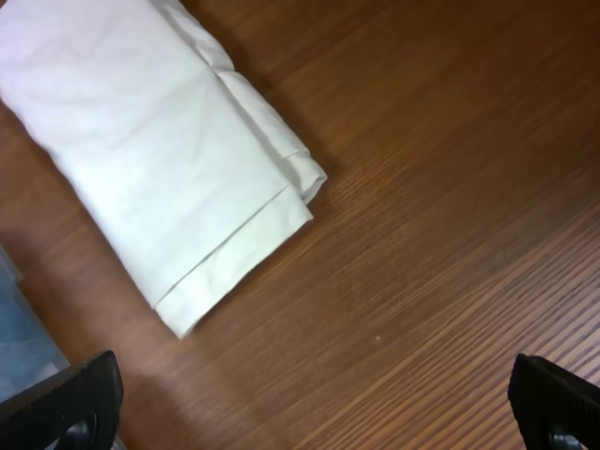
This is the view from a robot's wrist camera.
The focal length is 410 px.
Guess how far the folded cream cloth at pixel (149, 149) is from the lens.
346 millimeters.
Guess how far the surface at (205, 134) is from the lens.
340 millimeters.
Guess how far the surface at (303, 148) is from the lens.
339 millimeters.
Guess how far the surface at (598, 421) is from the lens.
65 millimeters.
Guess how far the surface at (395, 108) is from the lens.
360 millimeters.
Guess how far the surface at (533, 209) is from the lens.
328 millimeters.
